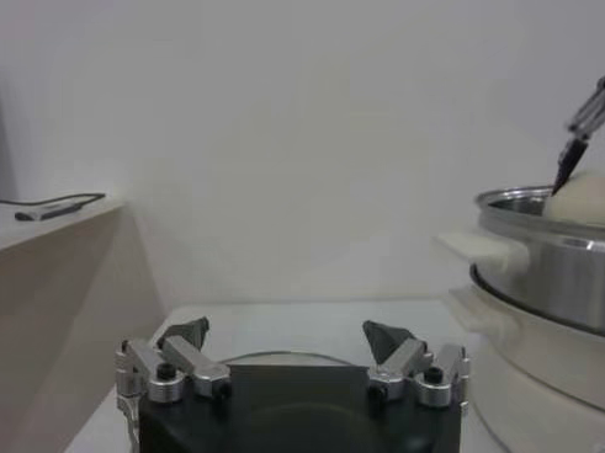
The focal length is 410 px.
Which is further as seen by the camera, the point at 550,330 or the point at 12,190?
the point at 12,190

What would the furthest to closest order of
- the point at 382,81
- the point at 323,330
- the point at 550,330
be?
the point at 382,81 → the point at 323,330 → the point at 550,330

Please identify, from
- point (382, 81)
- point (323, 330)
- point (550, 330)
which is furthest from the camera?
point (382, 81)

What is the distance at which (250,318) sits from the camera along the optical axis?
0.674 m

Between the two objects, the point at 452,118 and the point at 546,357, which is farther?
the point at 452,118

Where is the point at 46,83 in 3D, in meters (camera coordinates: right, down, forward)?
(-0.445, -0.249, 0.667)

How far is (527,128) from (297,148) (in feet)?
1.237

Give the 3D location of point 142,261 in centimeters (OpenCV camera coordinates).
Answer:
(-29.6, 6.5, 72.5)

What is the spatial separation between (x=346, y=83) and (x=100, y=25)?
423 mm

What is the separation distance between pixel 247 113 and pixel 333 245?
27.0cm

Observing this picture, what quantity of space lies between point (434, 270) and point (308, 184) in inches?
10.50

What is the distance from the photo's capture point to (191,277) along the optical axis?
73.1 cm

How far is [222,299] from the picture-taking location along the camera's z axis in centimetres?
73.7

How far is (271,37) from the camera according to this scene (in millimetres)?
658

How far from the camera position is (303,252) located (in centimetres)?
72.1

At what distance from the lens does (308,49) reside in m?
0.662

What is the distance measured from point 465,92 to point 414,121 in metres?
0.090

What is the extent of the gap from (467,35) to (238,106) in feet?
1.260

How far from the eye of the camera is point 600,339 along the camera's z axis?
0.926 ft

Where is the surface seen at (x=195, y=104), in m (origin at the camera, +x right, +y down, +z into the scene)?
(-0.183, -0.207, 0.675)

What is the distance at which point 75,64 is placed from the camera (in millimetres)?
662

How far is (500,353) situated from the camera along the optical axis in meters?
0.369

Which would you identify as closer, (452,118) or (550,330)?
(550,330)
